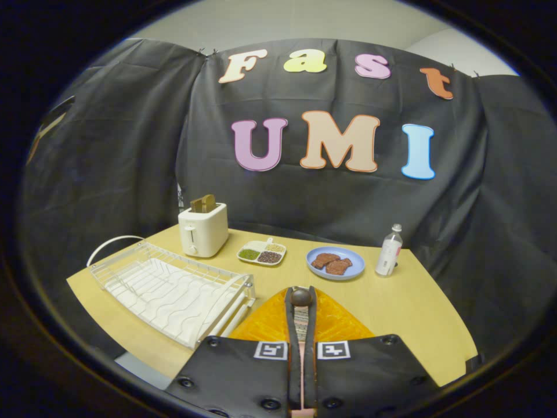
the surface at [194, 115] to the surface at [451, 199] straight line (centimeters): 154.7
more remote of the surface at [451, 199] and the surface at [144, 166]: surface at [144, 166]
nearest pick (the surface at [172, 148], the surface at [235, 316]): surface at [235, 316]
